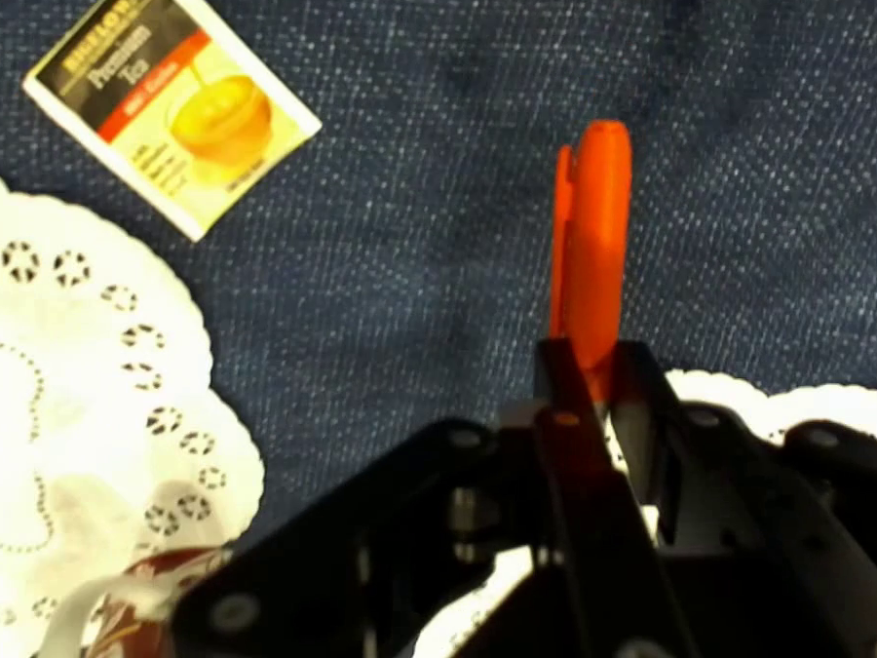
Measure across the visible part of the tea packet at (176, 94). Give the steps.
Actual size ≈ 5.6 cm
Edges: (105, 166), (236, 35)
Size in the image = √((236 - 105)² + (166 - 35)²) = 185 px
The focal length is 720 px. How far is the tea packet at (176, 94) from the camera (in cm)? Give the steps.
Distance from the camera = focal length × actual size / size in the image = 720 × 5.6 / 185 = 21.8 cm
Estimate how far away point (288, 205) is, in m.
0.22
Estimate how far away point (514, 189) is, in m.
0.23
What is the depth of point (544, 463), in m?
0.11
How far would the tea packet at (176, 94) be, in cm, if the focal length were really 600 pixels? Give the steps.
Distance from the camera = focal length × actual size / size in the image = 600 × 5.6 / 185 = 18.2 cm
